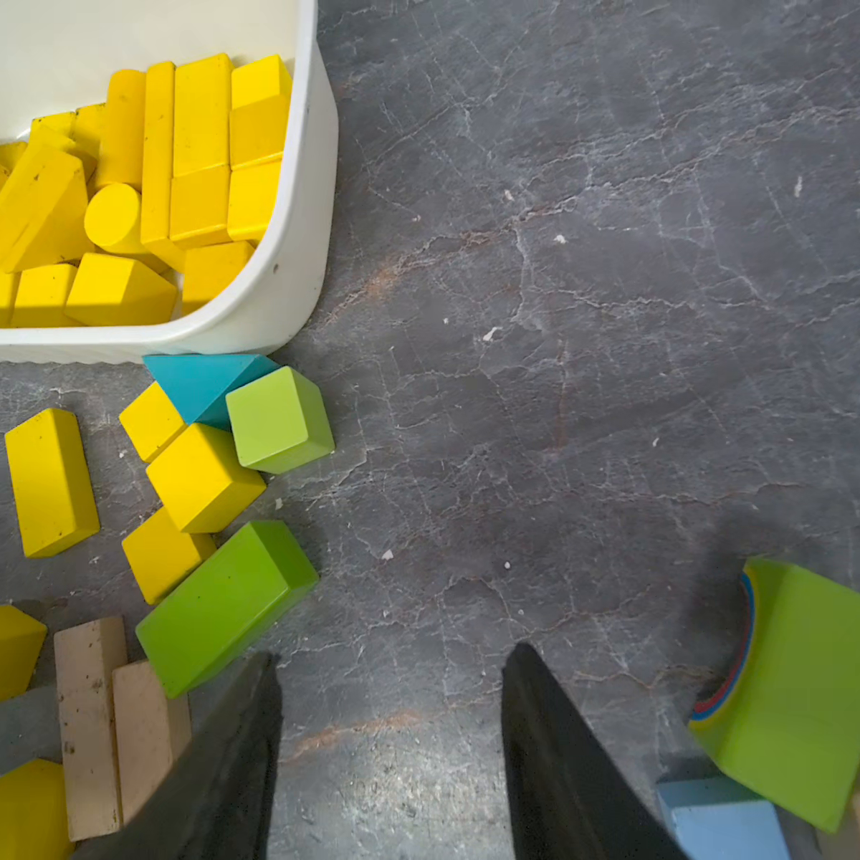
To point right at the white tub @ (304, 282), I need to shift 3.5 centimetres to the left and 4.5 centimetres up.
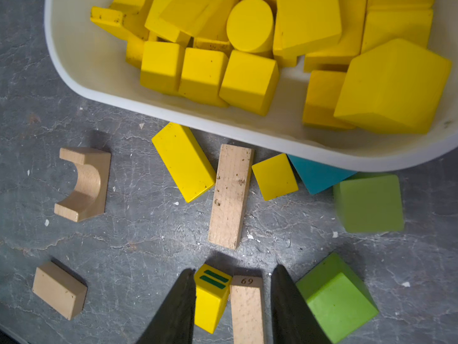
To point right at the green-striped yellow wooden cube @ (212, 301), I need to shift 1.5 centimetres to the left and 6.7 centimetres down.
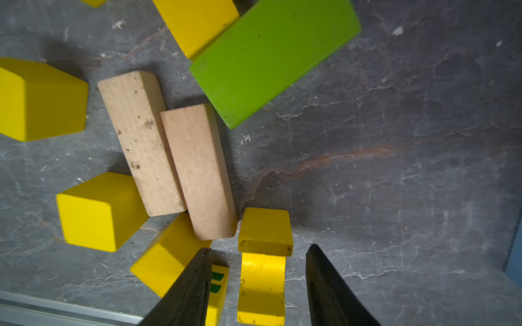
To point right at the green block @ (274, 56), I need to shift 0.6 centimetres to the right and 8.9 centimetres up.
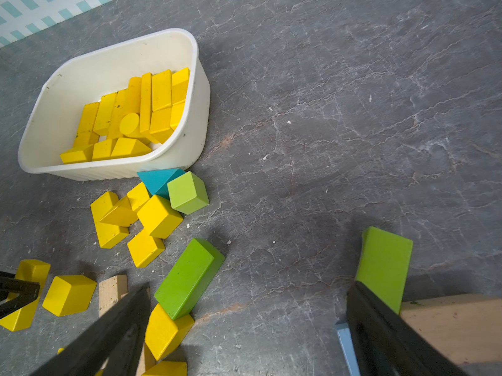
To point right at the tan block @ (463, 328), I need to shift 13.4 centimetres to the right and 4.6 centimetres down.
